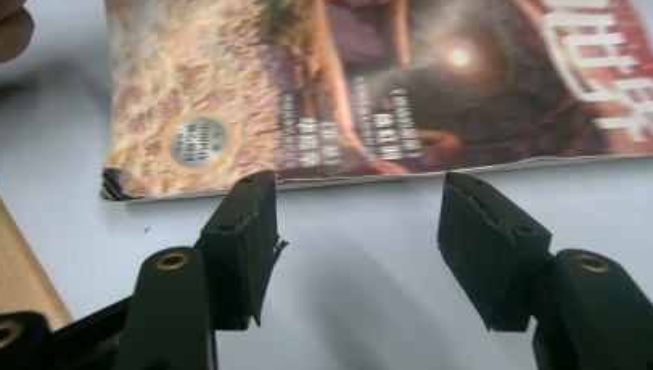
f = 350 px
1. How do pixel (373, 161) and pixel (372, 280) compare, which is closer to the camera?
pixel (372, 280)
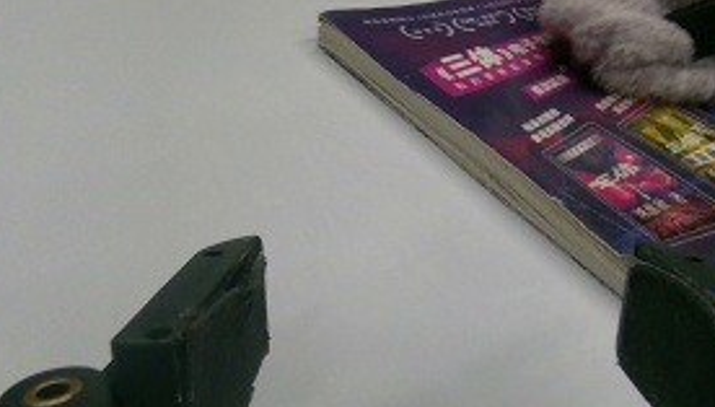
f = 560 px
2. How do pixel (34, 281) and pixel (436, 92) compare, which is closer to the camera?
pixel (34, 281)
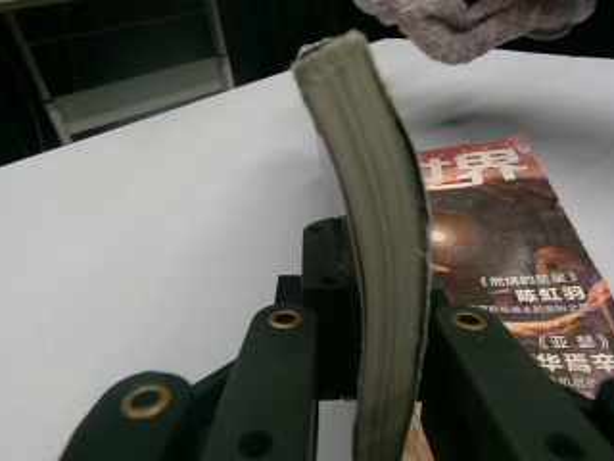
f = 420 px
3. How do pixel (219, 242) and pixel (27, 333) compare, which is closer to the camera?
pixel (27, 333)
